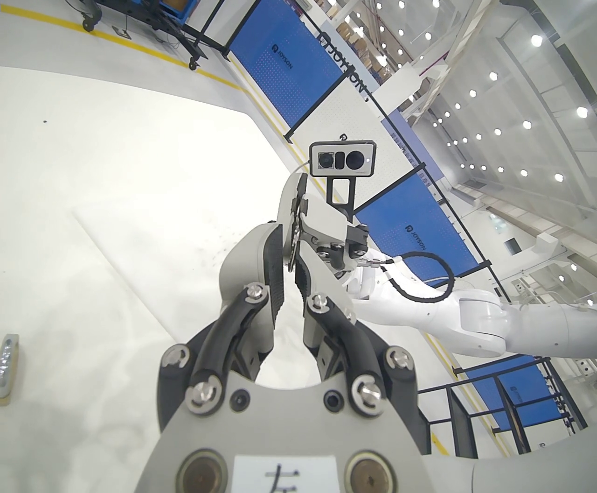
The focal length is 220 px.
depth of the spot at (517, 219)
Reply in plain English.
From where the picture was taken, the spot at (517, 219) is about 4.66 metres away.
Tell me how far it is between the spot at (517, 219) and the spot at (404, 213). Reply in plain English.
The spot at (404, 213) lies at a distance from the spot at (517, 219) of about 3.96 metres.
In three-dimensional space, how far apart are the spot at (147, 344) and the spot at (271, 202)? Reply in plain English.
The vector from the spot at (147, 344) to the spot at (271, 202) has a length of 0.40 metres.
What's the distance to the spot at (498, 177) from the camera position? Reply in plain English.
From the look of it, the spot at (498, 177) is 5.52 metres from the camera.
